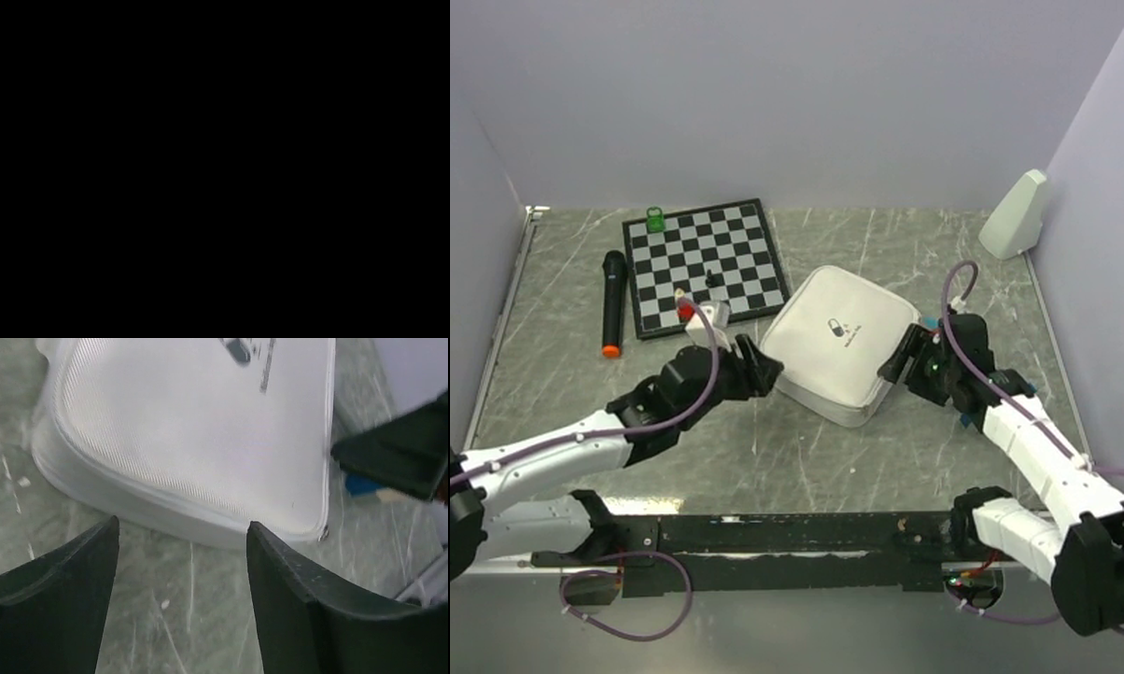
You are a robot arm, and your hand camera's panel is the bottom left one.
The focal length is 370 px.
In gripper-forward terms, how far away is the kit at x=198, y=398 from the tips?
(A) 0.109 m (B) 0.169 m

(A) 0.109 m

